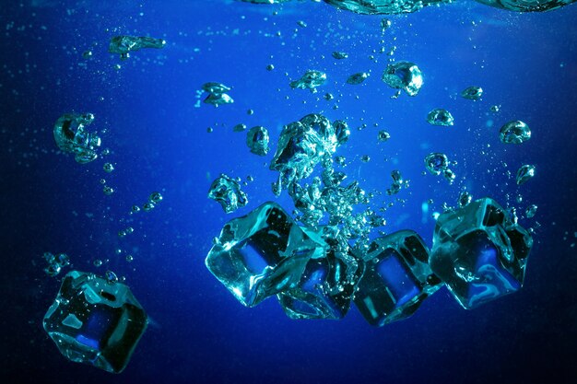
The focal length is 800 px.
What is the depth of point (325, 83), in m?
0.286
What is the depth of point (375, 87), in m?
0.295
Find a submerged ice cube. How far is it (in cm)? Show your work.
Position in the image: (263, 254)
Edges: (213, 273), (315, 234)
Size in the image = sqrt((315 - 213)^2 + (273 - 234)^2) = 109 px
Physical size: about 3.5 cm
Distance = focal length * physical size / size in the image = 800 * 3.5 / 109 = 25.7 cm
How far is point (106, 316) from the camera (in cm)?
25.9
